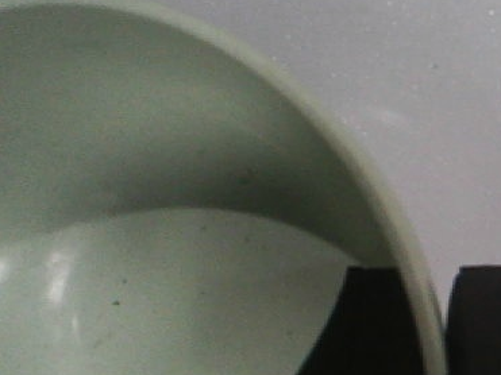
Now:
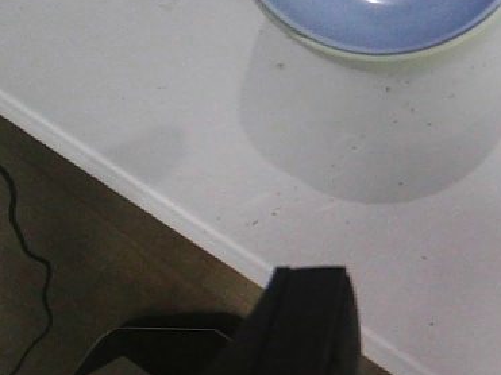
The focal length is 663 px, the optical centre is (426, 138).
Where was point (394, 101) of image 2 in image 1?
out of view
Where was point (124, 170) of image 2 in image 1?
out of view
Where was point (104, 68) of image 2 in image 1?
out of view
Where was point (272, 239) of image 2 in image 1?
out of view
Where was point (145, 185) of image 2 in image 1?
out of view
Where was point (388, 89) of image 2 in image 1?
out of view
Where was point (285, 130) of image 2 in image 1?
out of view
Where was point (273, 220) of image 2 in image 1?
out of view
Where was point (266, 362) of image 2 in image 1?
on the gripper
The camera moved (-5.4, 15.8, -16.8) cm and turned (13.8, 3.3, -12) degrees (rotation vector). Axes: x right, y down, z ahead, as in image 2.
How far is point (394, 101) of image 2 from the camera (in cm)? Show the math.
In image 1: out of view, so can't triangulate
Depth by eye ~ 32.8 cm
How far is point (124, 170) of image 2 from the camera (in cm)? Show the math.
In image 1: out of view, so can't triangulate
Depth by eye ~ 32.2 cm
